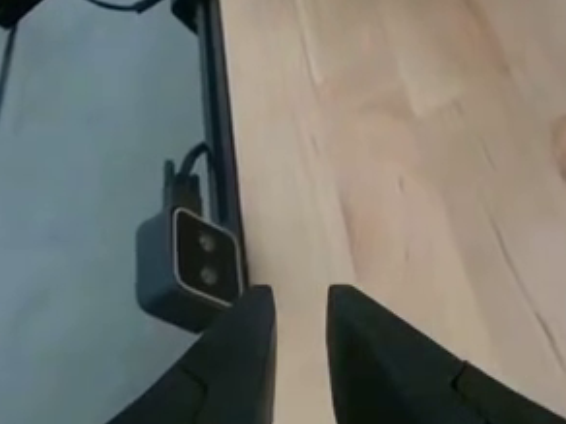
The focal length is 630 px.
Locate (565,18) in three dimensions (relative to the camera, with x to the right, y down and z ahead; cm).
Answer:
(12.0, -8.3, 27.4)

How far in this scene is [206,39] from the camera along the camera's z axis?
0.423m

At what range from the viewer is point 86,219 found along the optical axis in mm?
1908

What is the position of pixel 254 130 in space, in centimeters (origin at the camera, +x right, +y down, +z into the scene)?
(-1.7, -4.6, 35.5)

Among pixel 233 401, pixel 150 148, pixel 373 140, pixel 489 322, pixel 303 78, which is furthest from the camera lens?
pixel 150 148

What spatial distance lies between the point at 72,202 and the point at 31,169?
372 mm

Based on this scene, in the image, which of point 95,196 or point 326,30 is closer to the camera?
point 326,30

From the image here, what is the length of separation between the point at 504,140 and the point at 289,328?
12.2cm

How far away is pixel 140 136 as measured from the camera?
193.5 centimetres

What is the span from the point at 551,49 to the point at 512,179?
0.205 ft

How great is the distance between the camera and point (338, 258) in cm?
28.5

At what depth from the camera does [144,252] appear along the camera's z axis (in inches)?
11.04

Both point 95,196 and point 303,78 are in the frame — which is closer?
point 303,78

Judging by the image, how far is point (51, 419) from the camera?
1.604m

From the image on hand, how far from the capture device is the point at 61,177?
210.6 centimetres

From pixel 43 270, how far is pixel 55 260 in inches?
2.14

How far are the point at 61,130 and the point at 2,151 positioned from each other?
37.9cm

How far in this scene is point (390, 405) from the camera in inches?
2.91

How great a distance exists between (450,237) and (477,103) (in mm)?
64

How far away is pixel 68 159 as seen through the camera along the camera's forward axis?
2.132 m

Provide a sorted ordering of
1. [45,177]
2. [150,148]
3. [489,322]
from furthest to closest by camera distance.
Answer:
1. [45,177]
2. [150,148]
3. [489,322]

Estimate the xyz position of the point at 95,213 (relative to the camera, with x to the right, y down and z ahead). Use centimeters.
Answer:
(-57.1, 0.6, 188.9)

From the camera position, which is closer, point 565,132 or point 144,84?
point 565,132
